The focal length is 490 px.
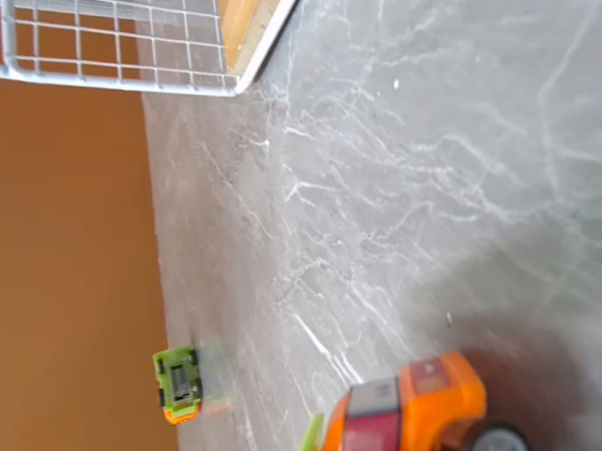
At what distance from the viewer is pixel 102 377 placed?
2.041 feet

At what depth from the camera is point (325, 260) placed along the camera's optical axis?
161mm

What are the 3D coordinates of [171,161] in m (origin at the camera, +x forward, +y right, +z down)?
(0.467, -0.110, -0.054)

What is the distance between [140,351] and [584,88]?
634mm

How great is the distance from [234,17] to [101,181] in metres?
0.512

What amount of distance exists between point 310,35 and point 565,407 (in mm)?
125

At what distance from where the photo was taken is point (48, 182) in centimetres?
64.4

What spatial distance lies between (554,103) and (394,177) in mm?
50

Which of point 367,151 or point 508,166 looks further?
point 367,151

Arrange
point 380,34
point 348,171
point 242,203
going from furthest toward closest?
point 242,203, point 348,171, point 380,34

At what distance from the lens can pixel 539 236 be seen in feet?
0.252

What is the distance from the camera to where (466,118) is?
0.092 m

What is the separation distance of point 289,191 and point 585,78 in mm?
130

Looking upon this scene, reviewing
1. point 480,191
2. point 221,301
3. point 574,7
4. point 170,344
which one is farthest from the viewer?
point 170,344

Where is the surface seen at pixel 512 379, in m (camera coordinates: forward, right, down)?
(0.086, 0.039, 0.027)

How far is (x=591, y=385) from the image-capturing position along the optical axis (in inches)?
2.74

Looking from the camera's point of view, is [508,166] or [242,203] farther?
[242,203]

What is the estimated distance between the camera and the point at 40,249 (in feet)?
2.063

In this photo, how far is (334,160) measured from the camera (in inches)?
5.87

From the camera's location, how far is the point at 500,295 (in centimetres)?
8.7

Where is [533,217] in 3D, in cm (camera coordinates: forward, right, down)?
(7.8, 4.0, -0.1)

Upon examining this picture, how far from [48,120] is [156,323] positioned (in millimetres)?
264

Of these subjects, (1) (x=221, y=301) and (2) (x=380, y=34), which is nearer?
(2) (x=380, y=34)
